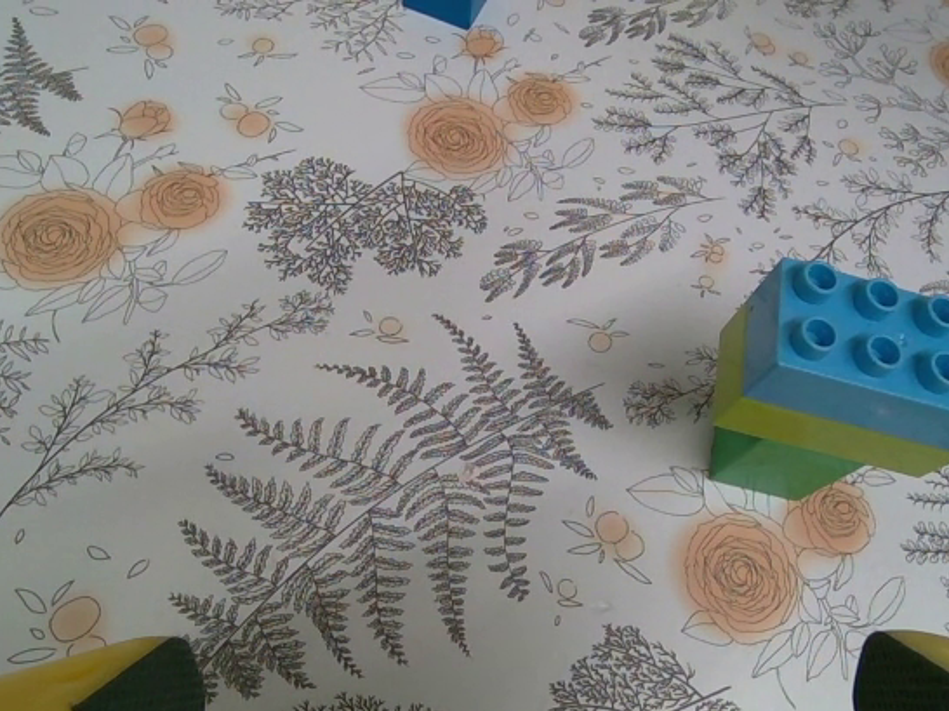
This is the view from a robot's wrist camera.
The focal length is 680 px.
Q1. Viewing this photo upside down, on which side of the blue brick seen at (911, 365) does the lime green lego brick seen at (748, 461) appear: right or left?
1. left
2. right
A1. 2

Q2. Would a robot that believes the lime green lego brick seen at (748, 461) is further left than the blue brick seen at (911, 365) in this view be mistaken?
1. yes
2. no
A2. 2

